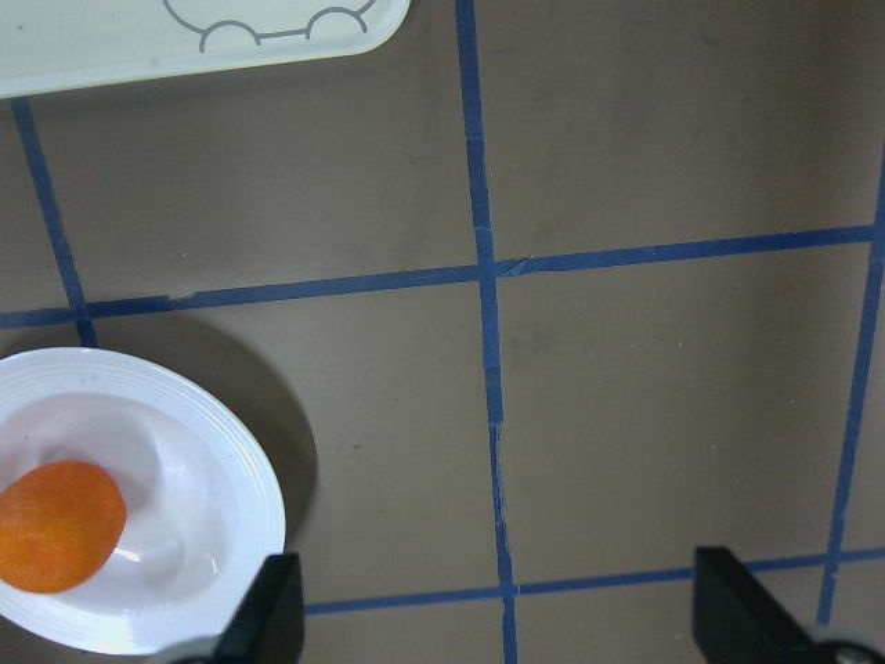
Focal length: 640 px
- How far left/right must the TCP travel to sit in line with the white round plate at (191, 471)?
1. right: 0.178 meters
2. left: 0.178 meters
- 2
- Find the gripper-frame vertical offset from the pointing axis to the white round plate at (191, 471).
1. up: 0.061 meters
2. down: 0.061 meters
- 2
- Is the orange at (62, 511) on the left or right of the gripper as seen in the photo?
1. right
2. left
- 2
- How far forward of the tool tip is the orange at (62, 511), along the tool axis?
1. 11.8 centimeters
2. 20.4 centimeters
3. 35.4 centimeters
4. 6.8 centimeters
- 2
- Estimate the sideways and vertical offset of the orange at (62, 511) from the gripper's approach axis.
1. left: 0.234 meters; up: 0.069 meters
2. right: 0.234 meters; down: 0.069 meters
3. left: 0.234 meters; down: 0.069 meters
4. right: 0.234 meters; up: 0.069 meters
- 3
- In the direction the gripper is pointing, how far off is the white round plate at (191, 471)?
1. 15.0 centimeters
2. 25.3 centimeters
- 2
